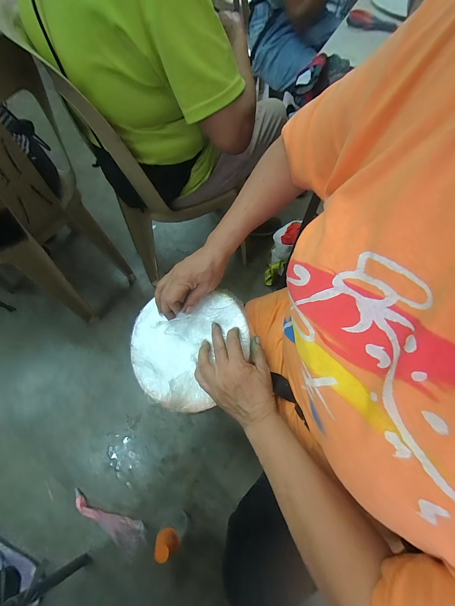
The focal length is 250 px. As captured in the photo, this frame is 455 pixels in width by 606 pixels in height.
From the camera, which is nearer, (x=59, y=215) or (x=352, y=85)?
(x=352, y=85)

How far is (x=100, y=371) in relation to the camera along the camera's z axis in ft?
2.983

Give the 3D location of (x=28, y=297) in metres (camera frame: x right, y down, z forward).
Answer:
(-0.833, -0.024, 1.050)

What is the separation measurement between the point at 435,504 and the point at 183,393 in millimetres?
293

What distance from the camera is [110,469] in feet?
2.562

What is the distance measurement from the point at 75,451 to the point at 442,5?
1119 millimetres

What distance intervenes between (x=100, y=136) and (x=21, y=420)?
2.998 feet

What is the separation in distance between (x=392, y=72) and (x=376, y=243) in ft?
0.400

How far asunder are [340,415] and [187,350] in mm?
239

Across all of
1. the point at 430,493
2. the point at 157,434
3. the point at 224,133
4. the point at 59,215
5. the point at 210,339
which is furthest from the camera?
the point at 157,434

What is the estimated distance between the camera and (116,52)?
1.252 feet

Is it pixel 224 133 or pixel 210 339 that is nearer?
pixel 210 339

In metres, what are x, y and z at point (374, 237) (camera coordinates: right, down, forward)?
(0.111, -0.049, 0.190)

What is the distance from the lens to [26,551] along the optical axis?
0.699m

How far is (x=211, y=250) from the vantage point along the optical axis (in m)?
0.362

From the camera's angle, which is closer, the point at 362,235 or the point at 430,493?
the point at 430,493

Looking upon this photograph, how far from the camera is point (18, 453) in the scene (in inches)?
31.42

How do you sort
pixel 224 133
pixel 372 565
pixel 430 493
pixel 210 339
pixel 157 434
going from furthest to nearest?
pixel 157 434
pixel 224 133
pixel 210 339
pixel 372 565
pixel 430 493

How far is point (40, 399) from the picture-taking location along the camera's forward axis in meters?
0.872

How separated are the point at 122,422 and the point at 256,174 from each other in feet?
2.842

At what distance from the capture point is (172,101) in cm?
47.4

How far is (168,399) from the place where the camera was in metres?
0.371

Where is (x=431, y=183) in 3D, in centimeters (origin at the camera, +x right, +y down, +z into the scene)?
(13.0, -7.6, 15.9)
